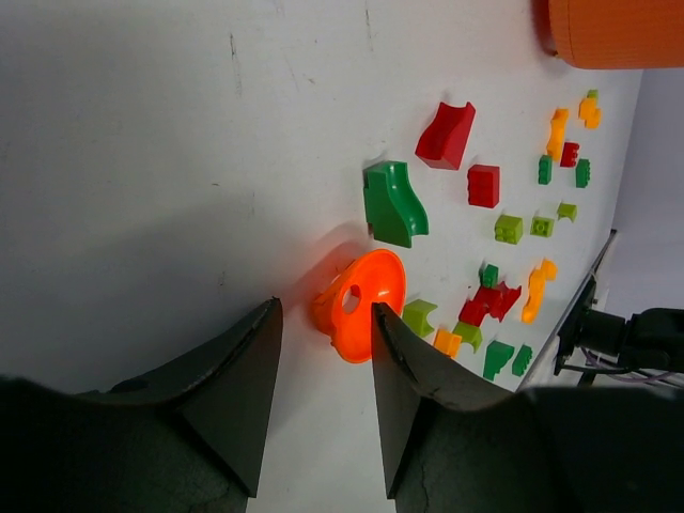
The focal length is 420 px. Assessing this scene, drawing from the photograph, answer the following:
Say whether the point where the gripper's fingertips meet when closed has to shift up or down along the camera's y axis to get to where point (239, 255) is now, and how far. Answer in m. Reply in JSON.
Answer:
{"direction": "up", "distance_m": 0.019}

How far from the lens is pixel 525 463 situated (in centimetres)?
3.3

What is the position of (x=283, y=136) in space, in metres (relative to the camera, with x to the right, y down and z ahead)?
(-0.019, -0.040, 0.137)

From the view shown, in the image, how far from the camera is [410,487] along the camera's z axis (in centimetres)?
6.7

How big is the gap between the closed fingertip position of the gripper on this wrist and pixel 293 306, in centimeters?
1.5

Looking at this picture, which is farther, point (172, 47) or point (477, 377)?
point (172, 47)

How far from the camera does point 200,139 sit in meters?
0.114

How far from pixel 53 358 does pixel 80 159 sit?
47 millimetres

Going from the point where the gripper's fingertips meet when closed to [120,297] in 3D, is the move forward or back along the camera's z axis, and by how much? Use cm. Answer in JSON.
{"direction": "back", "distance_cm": 4.2}

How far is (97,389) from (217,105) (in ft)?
0.271

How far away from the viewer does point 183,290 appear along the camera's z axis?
0.121 meters

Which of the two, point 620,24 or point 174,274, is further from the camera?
point 620,24

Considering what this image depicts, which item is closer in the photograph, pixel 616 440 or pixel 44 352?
pixel 616 440

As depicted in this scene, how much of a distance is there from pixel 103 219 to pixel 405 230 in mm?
112

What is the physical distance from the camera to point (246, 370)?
9.6 cm

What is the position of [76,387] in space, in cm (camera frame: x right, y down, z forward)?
(-6.6, 3.2, 10.4)

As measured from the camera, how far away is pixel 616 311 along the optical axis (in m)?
0.901

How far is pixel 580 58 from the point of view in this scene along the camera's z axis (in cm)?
28.2

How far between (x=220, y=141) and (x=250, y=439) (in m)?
0.081

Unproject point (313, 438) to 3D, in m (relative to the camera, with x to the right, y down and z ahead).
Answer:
(-0.012, 0.082, 0.190)

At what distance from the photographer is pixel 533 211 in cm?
37.5

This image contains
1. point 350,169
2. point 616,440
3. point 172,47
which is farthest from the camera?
point 350,169

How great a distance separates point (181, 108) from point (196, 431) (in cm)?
8.1

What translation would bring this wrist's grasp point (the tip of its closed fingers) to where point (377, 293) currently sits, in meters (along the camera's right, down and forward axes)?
(0.022, -0.003, 0.027)

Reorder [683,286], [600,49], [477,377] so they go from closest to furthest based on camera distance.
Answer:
[477,377] < [600,49] < [683,286]

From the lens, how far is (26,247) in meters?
0.089

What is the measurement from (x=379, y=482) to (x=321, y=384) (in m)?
0.113
